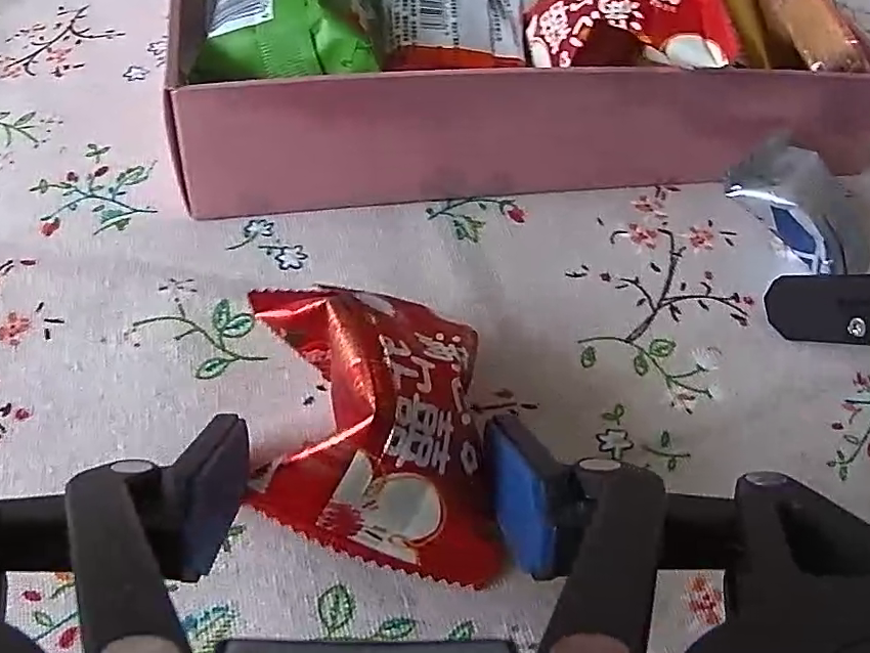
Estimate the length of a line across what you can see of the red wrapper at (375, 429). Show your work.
Real size ≈ 5.2 cm
Endpoints: (375, 294), (376, 562)
Size in pixels = √((376 − 375)² + (562 − 294)²) = 268 px
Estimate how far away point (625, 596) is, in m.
0.069
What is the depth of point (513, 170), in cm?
22.1
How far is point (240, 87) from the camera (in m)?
0.185
